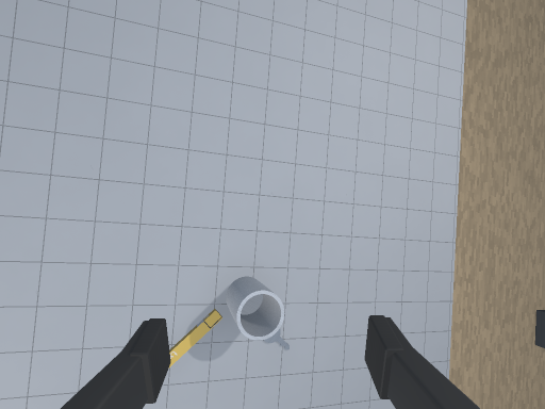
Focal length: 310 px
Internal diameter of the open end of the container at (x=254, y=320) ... 1.5 inches
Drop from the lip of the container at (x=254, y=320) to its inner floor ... 2.4 inches
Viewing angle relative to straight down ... 17°
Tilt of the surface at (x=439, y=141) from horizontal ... 0°
